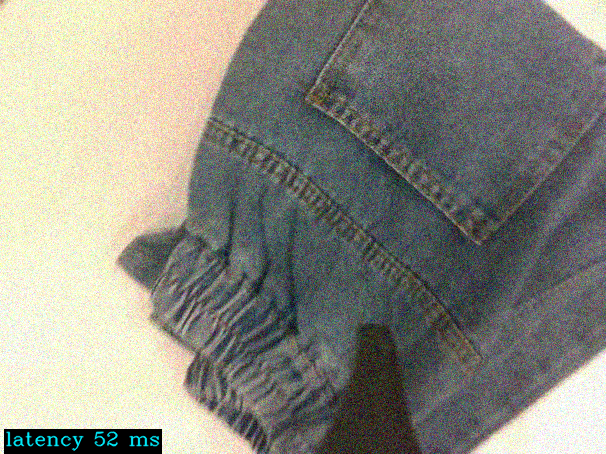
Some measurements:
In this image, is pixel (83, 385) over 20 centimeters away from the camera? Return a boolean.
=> True
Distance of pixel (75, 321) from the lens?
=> 30.2 centimeters
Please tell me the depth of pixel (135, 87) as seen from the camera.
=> 29.6 centimeters
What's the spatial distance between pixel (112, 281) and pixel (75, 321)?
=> 2.8 centimeters
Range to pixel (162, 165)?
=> 29.5 centimeters
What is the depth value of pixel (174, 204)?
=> 29.4 centimeters
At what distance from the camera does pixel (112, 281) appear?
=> 29.9 centimeters
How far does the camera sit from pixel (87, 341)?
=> 30.2 centimeters
